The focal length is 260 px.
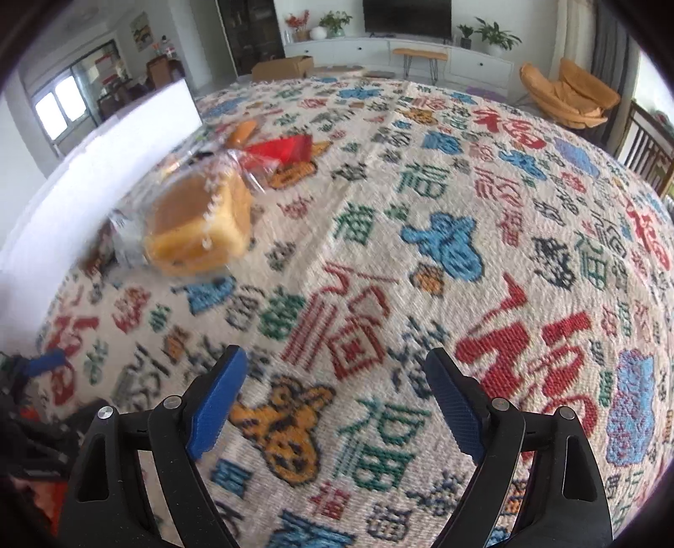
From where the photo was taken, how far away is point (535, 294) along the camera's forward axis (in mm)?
136

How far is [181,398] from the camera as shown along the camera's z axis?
0.067 metres

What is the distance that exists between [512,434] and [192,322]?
0.179m

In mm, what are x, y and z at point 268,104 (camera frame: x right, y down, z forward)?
(-109, -296, 360)

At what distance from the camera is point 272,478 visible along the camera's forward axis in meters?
0.100

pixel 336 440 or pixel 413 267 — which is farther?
pixel 413 267

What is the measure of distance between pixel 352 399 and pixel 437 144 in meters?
0.251

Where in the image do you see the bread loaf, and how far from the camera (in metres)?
(198, 224), 0.135 metres

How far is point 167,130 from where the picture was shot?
29.3 cm

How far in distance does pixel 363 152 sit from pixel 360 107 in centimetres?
13.4

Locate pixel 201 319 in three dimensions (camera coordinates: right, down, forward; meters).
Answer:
(-0.087, 0.027, 0.155)

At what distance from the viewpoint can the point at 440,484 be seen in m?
0.090

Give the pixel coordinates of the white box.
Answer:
(105, 177)

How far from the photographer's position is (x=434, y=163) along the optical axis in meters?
0.214

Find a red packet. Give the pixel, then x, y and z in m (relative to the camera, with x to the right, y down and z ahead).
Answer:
[282,152], at (-0.044, -0.110, 0.205)

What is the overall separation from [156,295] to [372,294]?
0.164 metres

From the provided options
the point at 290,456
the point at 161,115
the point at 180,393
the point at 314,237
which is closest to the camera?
the point at 290,456

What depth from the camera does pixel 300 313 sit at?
0.492ft

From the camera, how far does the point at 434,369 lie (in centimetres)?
9.8

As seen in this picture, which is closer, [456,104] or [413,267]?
[413,267]
